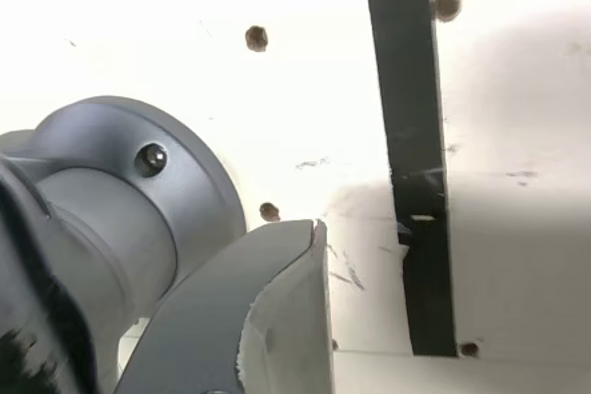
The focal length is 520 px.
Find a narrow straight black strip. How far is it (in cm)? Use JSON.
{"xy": [399, 2], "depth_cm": 16.4}
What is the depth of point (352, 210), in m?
0.208
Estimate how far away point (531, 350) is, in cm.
21.9
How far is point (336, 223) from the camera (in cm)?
21.3
